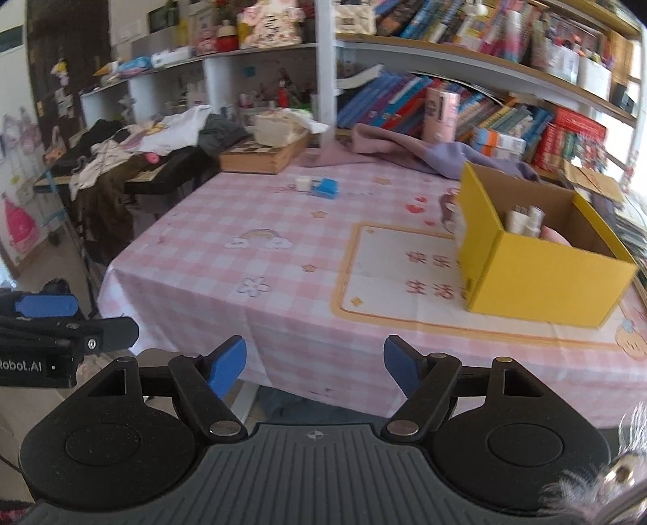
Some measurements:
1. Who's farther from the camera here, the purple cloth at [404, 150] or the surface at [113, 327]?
Farther: the purple cloth at [404, 150]
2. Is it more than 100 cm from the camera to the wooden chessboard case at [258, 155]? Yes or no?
no
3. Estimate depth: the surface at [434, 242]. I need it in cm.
45.1 cm, roughly.
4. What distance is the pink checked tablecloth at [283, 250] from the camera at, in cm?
Maybe 43.5 cm.
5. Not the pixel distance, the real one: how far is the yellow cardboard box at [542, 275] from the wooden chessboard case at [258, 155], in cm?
About 59.4 cm apart.
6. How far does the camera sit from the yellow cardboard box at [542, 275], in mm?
Close to 270 mm.
